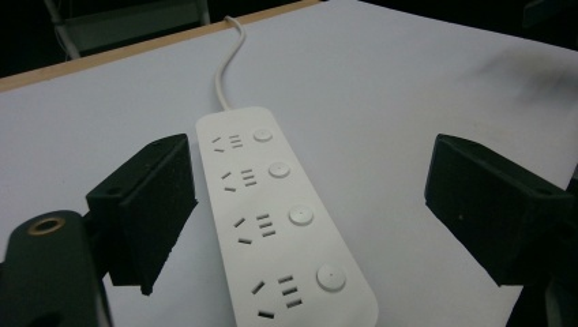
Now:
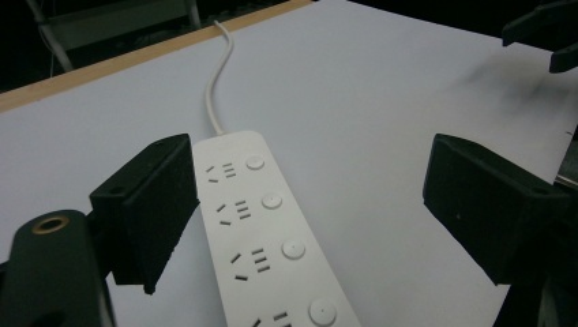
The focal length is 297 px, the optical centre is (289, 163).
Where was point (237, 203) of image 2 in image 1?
[243, 171]
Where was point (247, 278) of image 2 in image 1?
[251, 242]
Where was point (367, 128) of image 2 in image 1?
[377, 113]
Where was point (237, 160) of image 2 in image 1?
[245, 132]
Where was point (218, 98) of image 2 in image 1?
[227, 82]
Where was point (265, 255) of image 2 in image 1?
[270, 220]
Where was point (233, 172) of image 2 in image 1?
[240, 143]
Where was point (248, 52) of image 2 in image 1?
[258, 43]
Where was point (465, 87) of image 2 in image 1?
[478, 79]
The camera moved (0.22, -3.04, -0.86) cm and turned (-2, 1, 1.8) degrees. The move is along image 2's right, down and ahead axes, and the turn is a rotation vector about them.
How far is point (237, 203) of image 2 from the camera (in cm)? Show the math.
Match in image 1: (243, 171)
Lens distortion: small
With the camera's turn undone = (243, 171) rotated by (2, -1, -1.8) degrees = (238, 162)
Shift in y = 162 − 203 = -41 px
Pixels from centre = 162 − 163 = -1 px
Depth = (focal length × move down − pixels from centre × move ahead) / shift = (297 × (-3.04) − (-1) × (-0.86)) / (-41) = (-902.88 − 0.86) / (-41) = -903.74 / (-41) = 22.0 cm
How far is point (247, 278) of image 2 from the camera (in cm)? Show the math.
Match in image 1: (251, 242)
Lens distortion: small
With the camera's turn undone = (251, 242) rotated by (2, -1, -1.8) degrees = (248, 232)
Shift in y = 232 − 278 = -46 px
Pixels from centre = 232 − 163 = 69 px
Depth = (focal length × move down − pixels from centre × move ahead) / shift = (297 × (-3.04) − 69 × (-0.86)) / (-46) = (-902.88 − (-59.34)) / (-46) = -843.54 / (-46) = 18.3 cm
